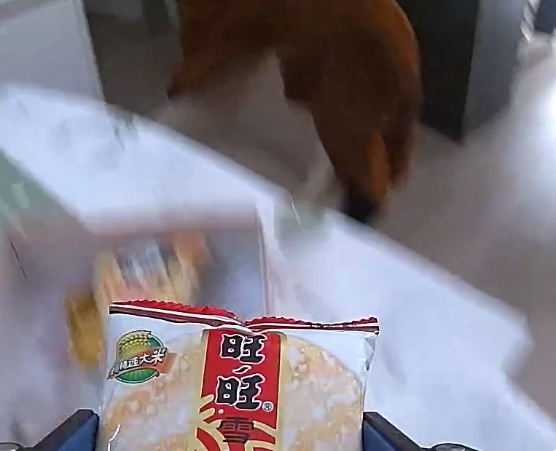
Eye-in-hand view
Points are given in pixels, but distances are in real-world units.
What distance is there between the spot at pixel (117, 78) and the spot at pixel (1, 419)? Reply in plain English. Close to 253 cm.
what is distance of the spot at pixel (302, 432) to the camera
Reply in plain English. Roughly 12 cm from the viewpoint.
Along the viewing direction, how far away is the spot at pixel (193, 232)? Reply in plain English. Depth: 38 cm.
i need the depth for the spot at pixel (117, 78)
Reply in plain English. 260 cm.
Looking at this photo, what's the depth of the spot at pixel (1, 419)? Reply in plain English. It's about 31 cm away.
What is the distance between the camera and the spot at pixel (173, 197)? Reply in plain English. It's 49 cm away.
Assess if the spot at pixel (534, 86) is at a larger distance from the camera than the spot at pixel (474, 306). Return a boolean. true
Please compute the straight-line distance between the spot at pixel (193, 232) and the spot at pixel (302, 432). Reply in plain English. Just about 28 cm.
